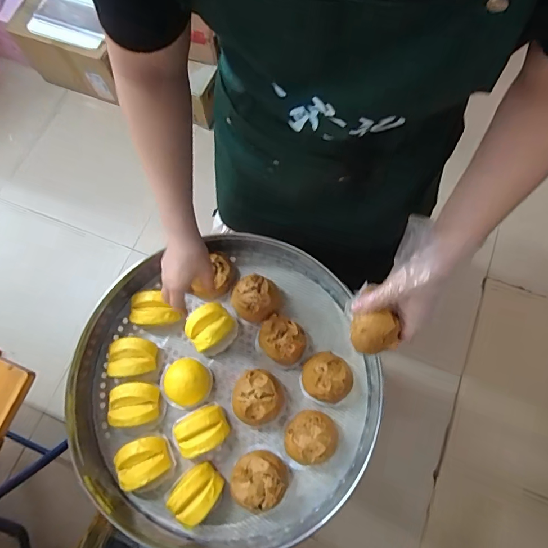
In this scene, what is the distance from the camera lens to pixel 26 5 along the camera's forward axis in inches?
56.72

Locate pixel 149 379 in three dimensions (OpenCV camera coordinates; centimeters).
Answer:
(-22.6, 19.1, 69.7)

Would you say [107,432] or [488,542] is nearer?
[107,432]

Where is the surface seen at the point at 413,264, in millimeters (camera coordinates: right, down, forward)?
(158, -11, 435)

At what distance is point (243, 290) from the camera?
714 millimetres

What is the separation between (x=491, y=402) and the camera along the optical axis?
1.24 m

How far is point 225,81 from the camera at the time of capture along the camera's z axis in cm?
51.6

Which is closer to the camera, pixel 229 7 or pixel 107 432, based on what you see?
pixel 229 7

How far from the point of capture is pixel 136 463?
24.78 inches

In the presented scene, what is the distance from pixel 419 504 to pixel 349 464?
0.68m

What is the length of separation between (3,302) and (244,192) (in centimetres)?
143.9

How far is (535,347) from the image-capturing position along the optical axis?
4.165ft

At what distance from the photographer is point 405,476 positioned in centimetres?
120.1

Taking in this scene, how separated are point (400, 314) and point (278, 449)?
1.215 ft

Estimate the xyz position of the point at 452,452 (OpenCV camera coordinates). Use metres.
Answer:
(0.557, 0.555, 1.200)

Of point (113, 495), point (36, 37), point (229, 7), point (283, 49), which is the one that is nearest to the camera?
point (229, 7)

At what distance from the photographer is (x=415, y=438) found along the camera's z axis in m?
1.24

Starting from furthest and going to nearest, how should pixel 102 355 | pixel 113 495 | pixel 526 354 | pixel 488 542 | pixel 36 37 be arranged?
pixel 36 37 > pixel 526 354 > pixel 488 542 > pixel 102 355 > pixel 113 495

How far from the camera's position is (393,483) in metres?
1.21

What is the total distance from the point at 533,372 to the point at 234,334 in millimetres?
1071

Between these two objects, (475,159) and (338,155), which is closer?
(475,159)

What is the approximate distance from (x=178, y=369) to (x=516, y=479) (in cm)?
108.8

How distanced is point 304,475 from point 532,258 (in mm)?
1131
